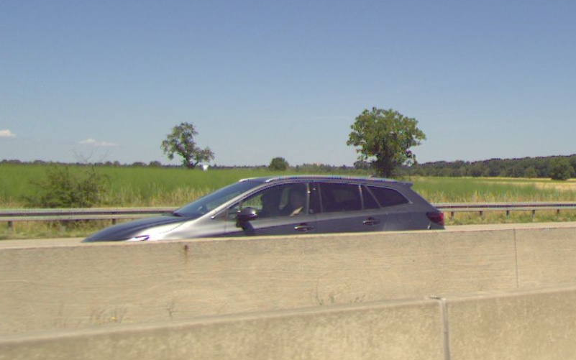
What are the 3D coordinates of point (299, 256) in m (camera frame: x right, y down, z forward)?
(0.11, 0.56, 5.45)

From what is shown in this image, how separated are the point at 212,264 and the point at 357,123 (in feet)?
209

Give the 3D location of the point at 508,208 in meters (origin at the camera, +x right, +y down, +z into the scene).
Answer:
(3.07, 0.39, 9.58)

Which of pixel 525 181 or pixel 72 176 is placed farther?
pixel 525 181

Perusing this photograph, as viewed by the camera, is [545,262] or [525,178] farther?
[525,178]

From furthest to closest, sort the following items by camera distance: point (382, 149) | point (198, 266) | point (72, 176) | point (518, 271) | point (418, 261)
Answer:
point (382, 149) → point (72, 176) → point (518, 271) → point (418, 261) → point (198, 266)

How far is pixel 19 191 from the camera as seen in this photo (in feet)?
98.6

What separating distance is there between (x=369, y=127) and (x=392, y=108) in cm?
480

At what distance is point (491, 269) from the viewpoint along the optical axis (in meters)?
6.14

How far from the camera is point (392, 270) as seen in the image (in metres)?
5.80

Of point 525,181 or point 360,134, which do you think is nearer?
point 525,181

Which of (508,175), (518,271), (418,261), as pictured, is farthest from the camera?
(508,175)

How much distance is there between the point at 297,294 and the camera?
213 inches

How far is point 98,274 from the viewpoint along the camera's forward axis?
16.1 feet

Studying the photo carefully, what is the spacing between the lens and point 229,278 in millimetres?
5195

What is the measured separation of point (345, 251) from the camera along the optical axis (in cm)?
555

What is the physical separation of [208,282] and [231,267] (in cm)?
20

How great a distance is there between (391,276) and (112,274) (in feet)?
7.05

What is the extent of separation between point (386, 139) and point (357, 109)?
6.24 meters

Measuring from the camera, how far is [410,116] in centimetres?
7090

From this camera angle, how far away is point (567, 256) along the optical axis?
648 cm

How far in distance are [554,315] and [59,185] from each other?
78.7 ft

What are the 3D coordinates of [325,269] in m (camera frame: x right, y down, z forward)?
(0.31, 0.66, 5.52)
